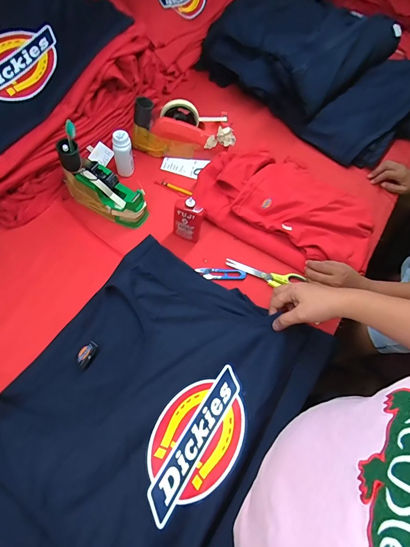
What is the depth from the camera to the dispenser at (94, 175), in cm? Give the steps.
Edge pixels: (56, 144), (140, 226)
Real size across the view ≈ 23.5 cm
Size in the image = √((140 - 56)² + (226 - 144)²) = 117 px
Focal length ≈ 310 px
Distance = focal length · real size / size in the image = 310 · 23.5 / 117 = 62.3 cm
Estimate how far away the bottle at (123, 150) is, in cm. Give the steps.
Edge pixels: (119, 129), (126, 177)
Real size across the view ≈ 10.7 cm
Size in the image = √((126 - 119)² + (177 - 129)²) = 49 px
Distance = focal length · real size / size in the image = 310 · 10.7 / 49 = 67.7 cm
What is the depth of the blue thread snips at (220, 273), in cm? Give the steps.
Edge pixels: (199, 273), (246, 274)
Real size across the view ≈ 9.7 cm
Size in the image = √((246 - 199)² + (274 - 273)²) = 47 px
Distance = focal length · real size / size in the image = 310 · 9.7 / 47 = 64.0 cm
